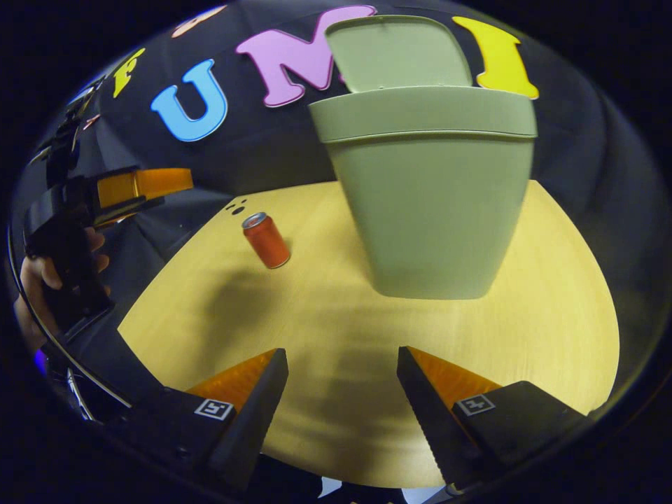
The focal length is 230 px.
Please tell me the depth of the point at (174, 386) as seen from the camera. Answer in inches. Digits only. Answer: 10.9
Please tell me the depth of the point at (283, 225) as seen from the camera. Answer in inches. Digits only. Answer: 23.3
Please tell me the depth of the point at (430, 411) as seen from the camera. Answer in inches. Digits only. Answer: 2.9
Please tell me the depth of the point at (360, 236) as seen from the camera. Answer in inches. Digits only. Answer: 10.8
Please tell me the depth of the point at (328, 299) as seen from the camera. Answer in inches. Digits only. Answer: 14.2
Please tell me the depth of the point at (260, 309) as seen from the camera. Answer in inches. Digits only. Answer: 15.1
